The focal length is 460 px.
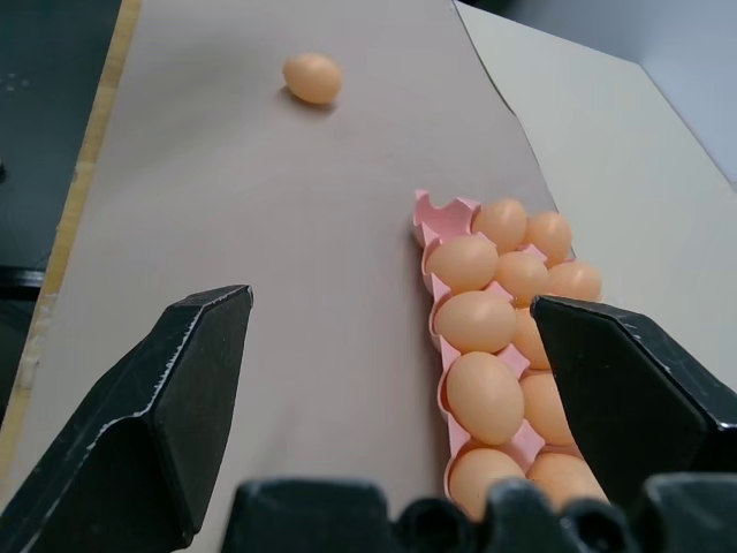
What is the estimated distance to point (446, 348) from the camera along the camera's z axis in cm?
26.4

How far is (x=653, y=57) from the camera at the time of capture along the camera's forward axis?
778mm

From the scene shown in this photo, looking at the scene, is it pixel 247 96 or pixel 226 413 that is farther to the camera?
pixel 247 96

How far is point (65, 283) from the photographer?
0.237 meters

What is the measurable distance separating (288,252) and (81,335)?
124mm

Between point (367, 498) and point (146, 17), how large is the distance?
45.1 centimetres

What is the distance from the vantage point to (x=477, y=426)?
0.771ft

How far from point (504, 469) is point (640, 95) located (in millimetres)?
733

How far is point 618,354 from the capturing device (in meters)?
0.072

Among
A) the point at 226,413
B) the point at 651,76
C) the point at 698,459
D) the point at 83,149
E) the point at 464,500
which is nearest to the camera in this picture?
the point at 698,459

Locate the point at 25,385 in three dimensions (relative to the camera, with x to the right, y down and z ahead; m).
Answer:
(-0.155, 0.050, 0.206)

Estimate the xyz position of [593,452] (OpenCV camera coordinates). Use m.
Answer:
(0.042, 0.032, 0.081)

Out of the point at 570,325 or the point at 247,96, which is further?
the point at 247,96

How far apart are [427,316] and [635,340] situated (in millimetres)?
246

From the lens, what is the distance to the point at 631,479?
7.1 cm

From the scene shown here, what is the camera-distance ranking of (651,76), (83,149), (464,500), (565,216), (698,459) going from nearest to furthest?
(698,459) < (464,500) < (83,149) < (565,216) < (651,76)

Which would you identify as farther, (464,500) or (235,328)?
(464,500)

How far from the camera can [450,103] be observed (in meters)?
0.483

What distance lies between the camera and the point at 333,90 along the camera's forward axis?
38.0 centimetres

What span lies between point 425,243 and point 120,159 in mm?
206

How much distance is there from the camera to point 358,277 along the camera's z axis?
0.307 meters

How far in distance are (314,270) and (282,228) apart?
0.119 ft

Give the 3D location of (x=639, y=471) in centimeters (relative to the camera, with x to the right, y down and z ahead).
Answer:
(4.2, 3.0, 6.9)
